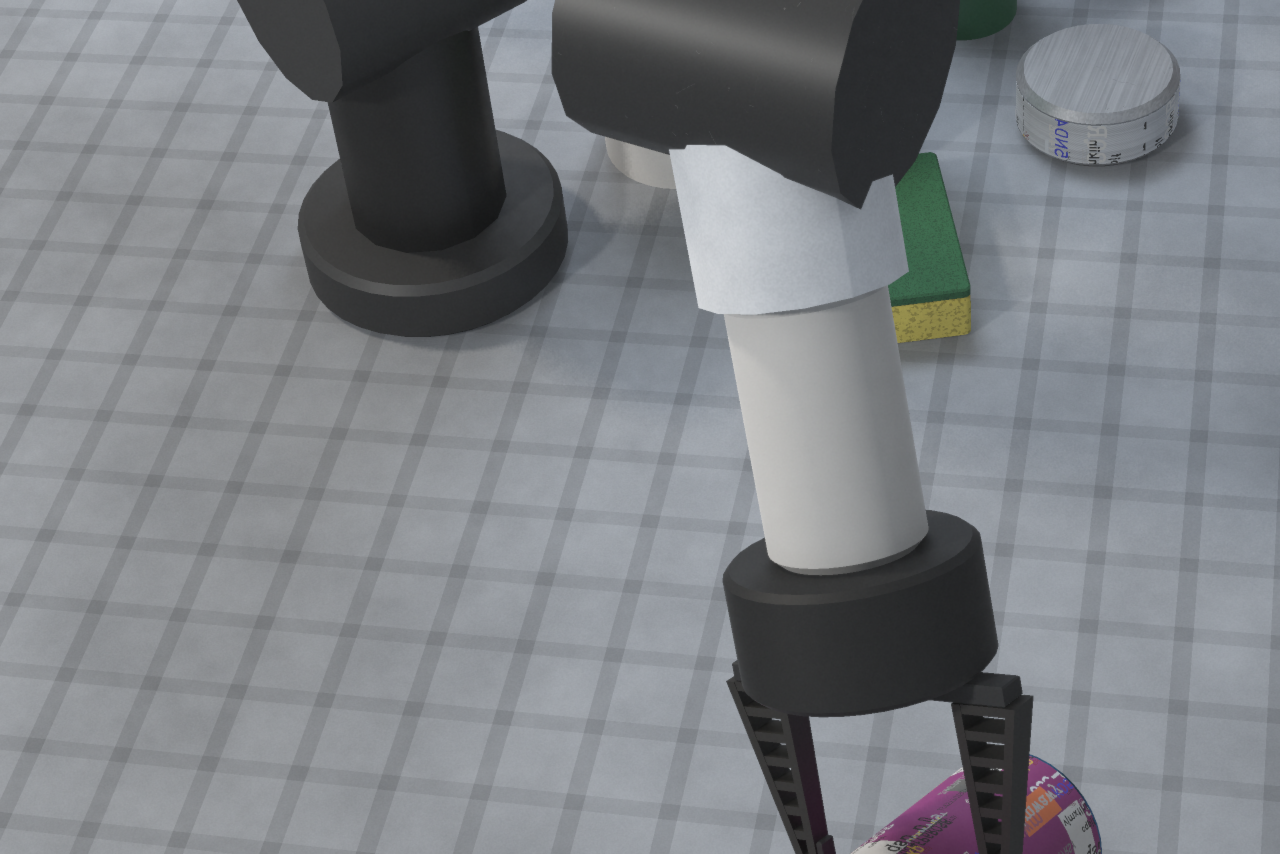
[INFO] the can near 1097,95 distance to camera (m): 1.4
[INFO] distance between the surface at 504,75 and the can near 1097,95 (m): 0.3
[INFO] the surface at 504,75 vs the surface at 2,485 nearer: surface at 2,485
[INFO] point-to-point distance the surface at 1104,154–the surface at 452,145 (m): 0.3
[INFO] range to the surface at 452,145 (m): 1.3
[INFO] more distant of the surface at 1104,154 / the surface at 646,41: surface at 1104,154
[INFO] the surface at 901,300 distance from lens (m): 1.3
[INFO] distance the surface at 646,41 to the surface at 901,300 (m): 0.6
